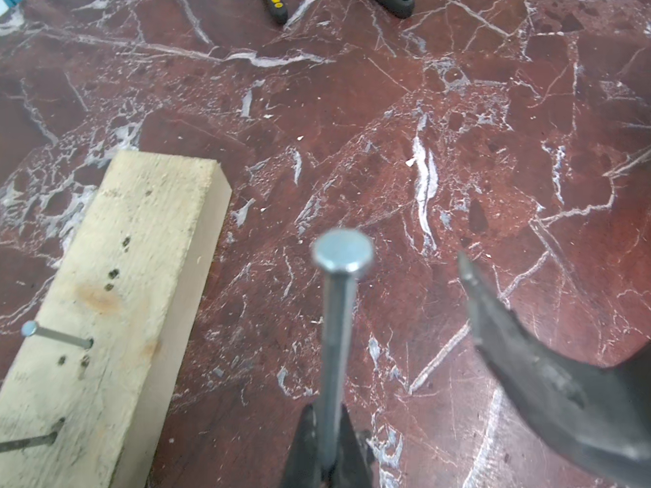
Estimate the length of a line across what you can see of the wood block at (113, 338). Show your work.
Physical size ≈ 9.0 cm
Edges: (41, 306), (179, 368)
Size in pixels = √((179 − 41)² + (368 − 306)²) = 151 px
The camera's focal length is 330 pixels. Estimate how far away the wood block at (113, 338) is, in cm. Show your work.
Distance = focal length × physical size ÷ size in pixels = 330 × 9.0 ÷ 151 = 19.7 cm
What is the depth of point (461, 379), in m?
0.21
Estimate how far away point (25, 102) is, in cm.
33.0
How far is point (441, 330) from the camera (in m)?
0.23
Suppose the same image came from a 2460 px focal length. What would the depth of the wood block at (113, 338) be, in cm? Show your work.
Distance = focal length × physical size ÷ size in pixels = 2460 × 9.0 ÷ 151 = 146.6 cm
